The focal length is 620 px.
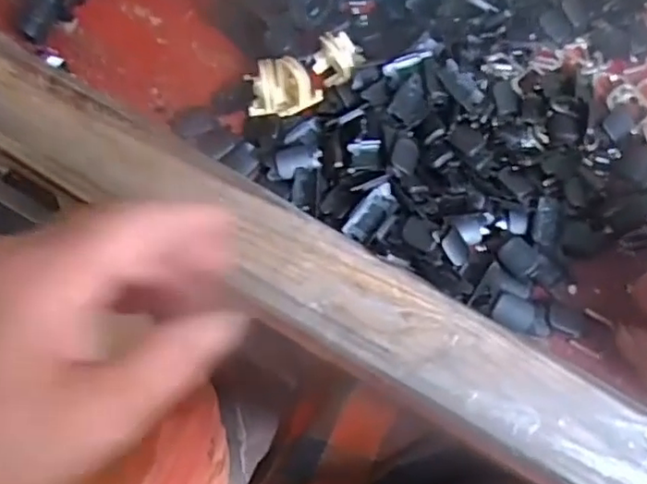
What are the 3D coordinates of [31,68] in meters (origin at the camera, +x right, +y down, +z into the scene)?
(-0.139, -0.082, 0.297)

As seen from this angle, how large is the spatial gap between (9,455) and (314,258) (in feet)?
0.45

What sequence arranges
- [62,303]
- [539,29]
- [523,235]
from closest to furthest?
[62,303]
[523,235]
[539,29]

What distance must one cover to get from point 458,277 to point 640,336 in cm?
7.4

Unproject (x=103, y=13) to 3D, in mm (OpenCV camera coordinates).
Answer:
(-114, -119, 324)

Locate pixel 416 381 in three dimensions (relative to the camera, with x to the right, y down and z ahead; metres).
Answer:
(0.037, 0.056, 0.248)

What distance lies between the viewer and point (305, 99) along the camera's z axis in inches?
11.55

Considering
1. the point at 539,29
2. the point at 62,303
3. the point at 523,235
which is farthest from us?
the point at 539,29

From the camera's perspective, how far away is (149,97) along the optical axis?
0.31m

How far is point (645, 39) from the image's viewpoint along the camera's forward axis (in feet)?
1.04

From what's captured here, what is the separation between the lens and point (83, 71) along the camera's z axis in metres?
0.32

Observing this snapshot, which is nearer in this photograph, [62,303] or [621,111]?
[62,303]

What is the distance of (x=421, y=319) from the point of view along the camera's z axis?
0.840 feet

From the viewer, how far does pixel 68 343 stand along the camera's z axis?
6.71 inches

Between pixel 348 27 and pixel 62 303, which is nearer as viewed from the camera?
pixel 62 303

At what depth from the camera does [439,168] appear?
27.8cm

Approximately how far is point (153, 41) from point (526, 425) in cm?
25.3

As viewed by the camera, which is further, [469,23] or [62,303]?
[469,23]

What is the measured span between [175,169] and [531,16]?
0.628 feet

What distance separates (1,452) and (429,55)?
0.785ft

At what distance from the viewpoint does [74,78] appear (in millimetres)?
303

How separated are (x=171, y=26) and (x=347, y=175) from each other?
12.7cm

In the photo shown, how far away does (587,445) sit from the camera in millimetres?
240
